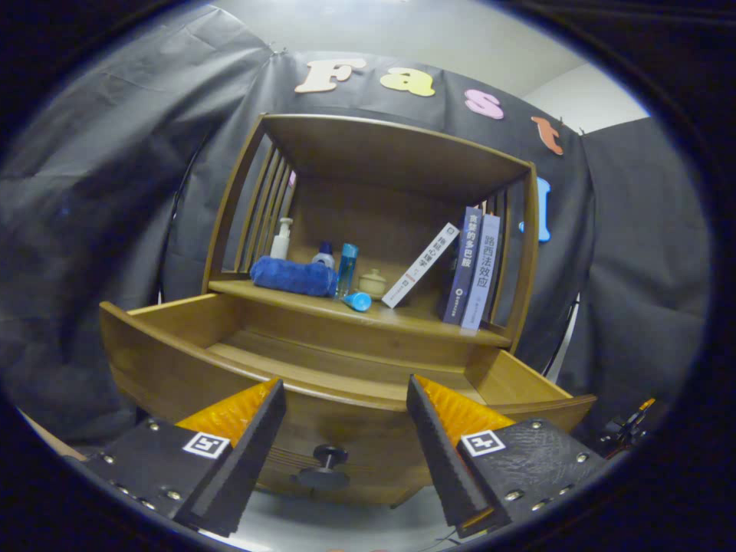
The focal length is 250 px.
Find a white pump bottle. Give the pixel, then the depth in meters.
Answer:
(281, 238), 0.613 meters

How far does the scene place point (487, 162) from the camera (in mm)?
427

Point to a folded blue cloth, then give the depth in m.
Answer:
[293,276], 0.452 m

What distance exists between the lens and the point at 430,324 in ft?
1.393

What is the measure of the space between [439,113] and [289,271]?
951mm

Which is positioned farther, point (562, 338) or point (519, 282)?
point (562, 338)

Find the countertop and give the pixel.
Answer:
[390,315]

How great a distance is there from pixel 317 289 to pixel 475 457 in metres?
0.446

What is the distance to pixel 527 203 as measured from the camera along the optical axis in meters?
0.398

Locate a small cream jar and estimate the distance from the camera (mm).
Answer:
(373, 284), 603 mm

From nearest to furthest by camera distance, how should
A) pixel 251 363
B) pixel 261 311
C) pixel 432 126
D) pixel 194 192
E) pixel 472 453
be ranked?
pixel 472 453
pixel 251 363
pixel 261 311
pixel 194 192
pixel 432 126

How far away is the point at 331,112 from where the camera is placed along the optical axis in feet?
2.482

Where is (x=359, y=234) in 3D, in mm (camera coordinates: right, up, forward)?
(-22, 137, 719)

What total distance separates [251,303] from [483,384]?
47.1 centimetres

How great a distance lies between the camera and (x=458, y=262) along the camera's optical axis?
480mm

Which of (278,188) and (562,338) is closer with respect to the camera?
(278,188)

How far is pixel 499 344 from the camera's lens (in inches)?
14.63

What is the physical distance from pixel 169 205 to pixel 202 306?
539 millimetres

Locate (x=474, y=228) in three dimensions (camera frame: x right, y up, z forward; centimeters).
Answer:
(21.8, 11.2, 47.5)

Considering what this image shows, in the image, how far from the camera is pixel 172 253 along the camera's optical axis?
0.593 meters

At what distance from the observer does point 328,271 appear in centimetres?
50.4
